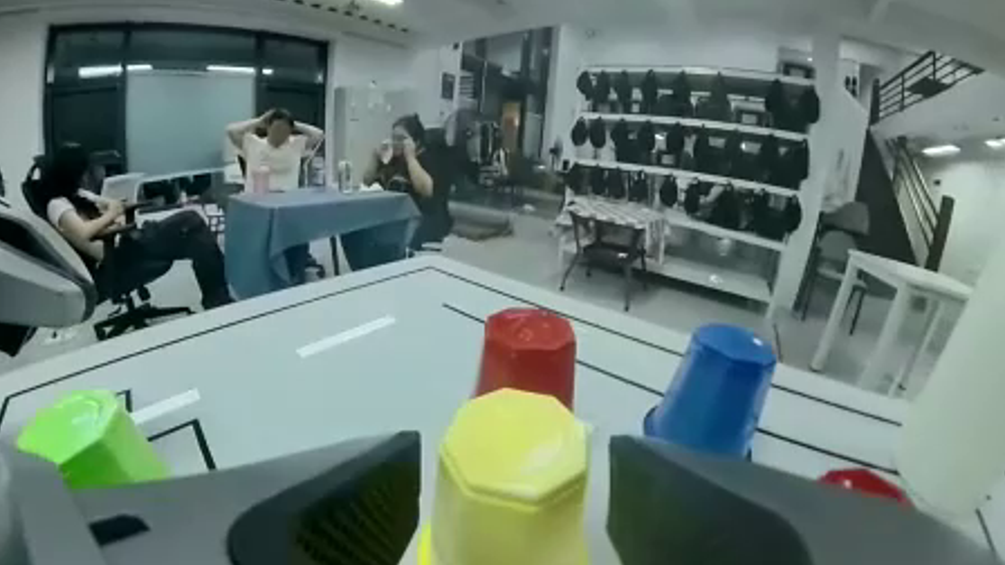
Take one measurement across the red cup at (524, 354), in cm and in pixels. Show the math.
Real span ≈ 4.4 cm
Edges: (484, 349), (573, 362)
Span in pixels = √((573 - 484)² + (362 - 349)²) = 90 px
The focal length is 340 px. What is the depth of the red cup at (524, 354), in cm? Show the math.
Distance from the camera = focal length × real span / span in pixels = 340 × 4.4 / 90 = 16.6 cm
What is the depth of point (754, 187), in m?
2.228
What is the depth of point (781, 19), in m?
2.184
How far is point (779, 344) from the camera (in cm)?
196.8
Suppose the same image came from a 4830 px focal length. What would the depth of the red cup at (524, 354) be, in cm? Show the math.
Distance from the camera = focal length × real span / span in pixels = 4830 × 4.4 / 90 = 236.1 cm
